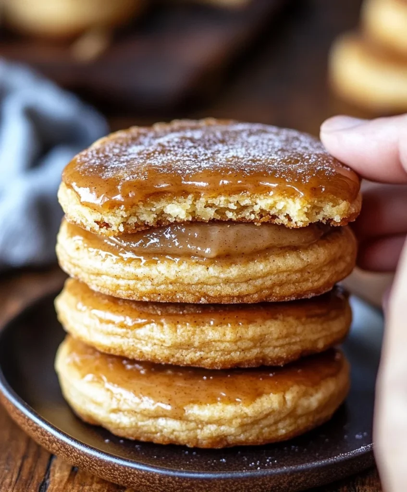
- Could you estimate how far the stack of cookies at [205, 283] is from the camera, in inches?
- 9.9 inches
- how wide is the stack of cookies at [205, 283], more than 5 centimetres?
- Yep
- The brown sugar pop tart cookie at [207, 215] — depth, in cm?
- 25.0 centimetres
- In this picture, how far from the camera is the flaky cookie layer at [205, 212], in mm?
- 249 millimetres
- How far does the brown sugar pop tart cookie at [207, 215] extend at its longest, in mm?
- 72 millimetres
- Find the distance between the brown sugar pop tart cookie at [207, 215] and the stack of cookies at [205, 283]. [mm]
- 17 millimetres
